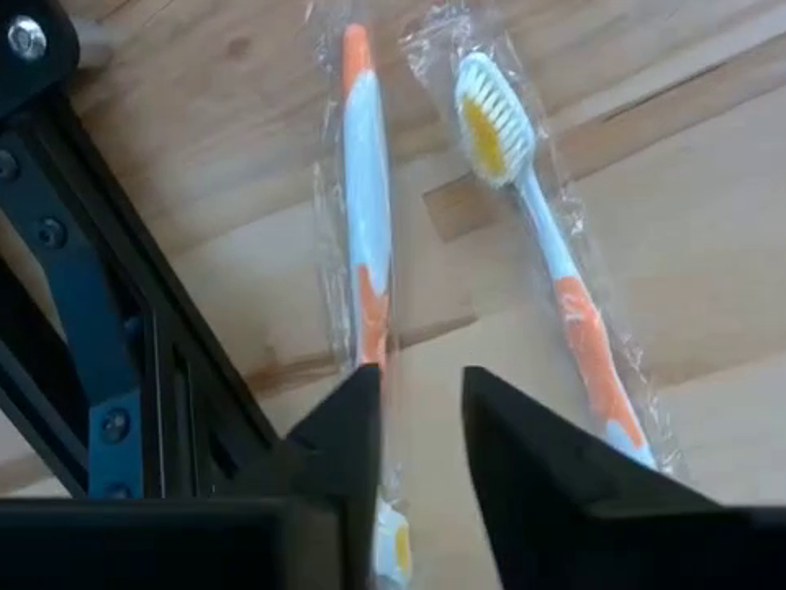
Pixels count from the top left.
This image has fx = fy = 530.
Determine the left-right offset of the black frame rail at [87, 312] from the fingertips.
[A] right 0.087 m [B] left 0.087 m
B

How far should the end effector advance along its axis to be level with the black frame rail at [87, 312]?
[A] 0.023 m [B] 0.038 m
B

